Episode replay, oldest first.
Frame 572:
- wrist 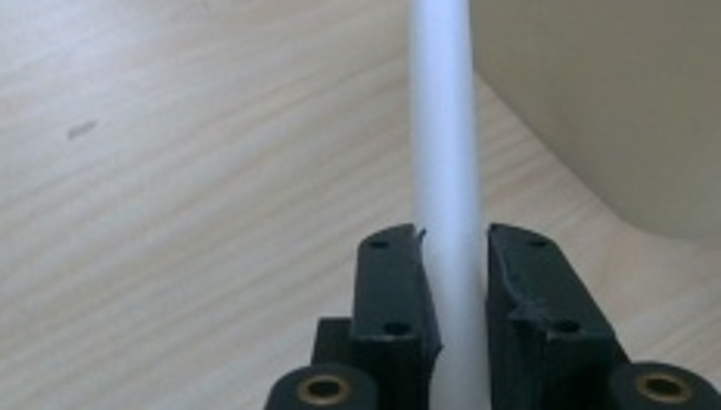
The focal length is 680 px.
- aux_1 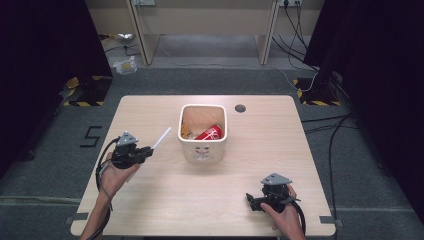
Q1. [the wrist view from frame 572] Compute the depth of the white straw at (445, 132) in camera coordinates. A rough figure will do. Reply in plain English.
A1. Along the camera's viewing axis, the white straw at (445, 132) is 11 cm out.

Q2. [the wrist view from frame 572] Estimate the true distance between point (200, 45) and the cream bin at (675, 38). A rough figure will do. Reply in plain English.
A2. The segment joining point (200, 45) and the cream bin at (675, 38) has a length of 17 cm.

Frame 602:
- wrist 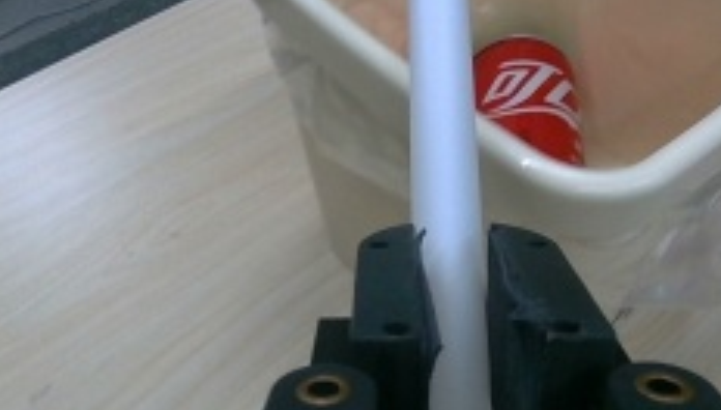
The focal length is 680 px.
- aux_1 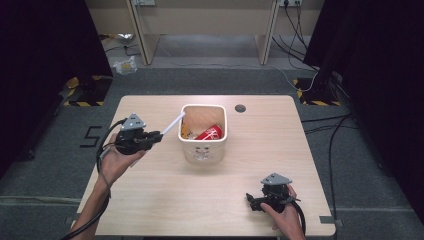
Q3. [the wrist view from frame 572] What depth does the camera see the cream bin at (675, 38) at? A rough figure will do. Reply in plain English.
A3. The distance between the camera and the cream bin at (675, 38) comes out to 17 cm.

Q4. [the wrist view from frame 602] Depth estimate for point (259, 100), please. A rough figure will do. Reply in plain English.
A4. From the lens, point (259, 100) is about 40 cm away.

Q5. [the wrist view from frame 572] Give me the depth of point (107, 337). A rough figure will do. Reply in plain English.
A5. From where the picture was taken, point (107, 337) is about 20 cm away.

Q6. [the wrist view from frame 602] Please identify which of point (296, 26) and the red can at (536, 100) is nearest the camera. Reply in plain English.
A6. Weighing point (296, 26) against the red can at (536, 100) for camera distance, the nearer is point (296, 26).

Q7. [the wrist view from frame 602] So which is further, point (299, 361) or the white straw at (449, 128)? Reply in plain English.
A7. When point (299, 361) and the white straw at (449, 128) are compared by camera distance, the farther is point (299, 361).

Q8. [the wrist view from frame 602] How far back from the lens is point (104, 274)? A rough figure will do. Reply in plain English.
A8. Looking through the camera, point (104, 274) is about 33 cm away.

